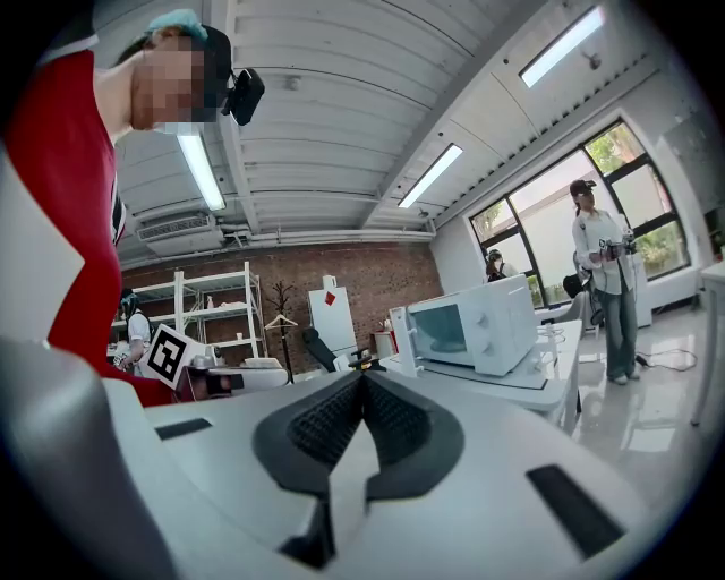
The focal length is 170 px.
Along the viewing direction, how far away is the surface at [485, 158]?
1.94 m
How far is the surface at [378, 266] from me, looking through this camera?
3.39 m
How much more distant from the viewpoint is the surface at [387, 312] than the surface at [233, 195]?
1.39 m
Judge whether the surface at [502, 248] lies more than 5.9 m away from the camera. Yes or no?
no
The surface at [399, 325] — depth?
0.46 m
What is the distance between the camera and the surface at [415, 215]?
3.40 m
